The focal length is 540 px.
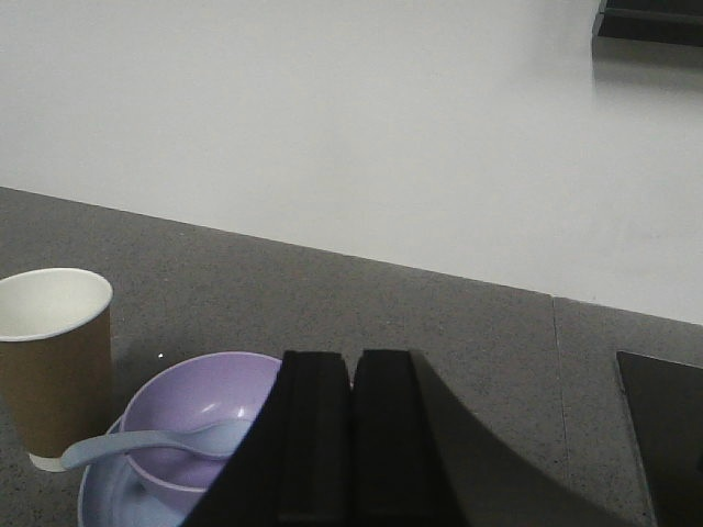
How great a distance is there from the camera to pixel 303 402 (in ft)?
0.306

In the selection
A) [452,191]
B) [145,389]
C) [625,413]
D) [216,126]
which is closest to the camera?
[145,389]

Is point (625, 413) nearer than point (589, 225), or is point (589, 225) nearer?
point (625, 413)

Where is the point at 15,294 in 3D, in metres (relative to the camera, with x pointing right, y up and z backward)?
(-0.246, -0.032, -0.400)

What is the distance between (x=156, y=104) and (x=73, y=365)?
47.2 centimetres

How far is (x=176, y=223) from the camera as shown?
80.4 centimetres

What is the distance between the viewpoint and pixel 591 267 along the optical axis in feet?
2.177

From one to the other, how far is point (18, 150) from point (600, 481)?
0.884 m

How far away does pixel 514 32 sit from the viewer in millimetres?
583

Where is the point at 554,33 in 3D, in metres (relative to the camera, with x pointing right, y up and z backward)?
(0.210, 0.228, -0.574)

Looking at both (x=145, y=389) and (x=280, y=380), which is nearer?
(x=280, y=380)

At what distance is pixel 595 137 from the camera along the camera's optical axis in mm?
603

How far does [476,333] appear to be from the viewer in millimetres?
602

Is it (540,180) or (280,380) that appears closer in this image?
(280,380)

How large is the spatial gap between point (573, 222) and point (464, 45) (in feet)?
0.793

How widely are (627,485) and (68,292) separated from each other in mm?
457

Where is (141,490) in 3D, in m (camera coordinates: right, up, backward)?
(-0.149, -0.169, -0.387)

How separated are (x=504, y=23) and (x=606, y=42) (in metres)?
0.105

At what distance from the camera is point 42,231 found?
75.2 centimetres

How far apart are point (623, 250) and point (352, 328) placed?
334 mm

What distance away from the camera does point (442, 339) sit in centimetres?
58.5

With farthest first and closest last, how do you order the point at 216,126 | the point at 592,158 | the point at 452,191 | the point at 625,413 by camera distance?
the point at 216,126 → the point at 452,191 → the point at 592,158 → the point at 625,413

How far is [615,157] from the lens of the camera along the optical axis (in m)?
0.606
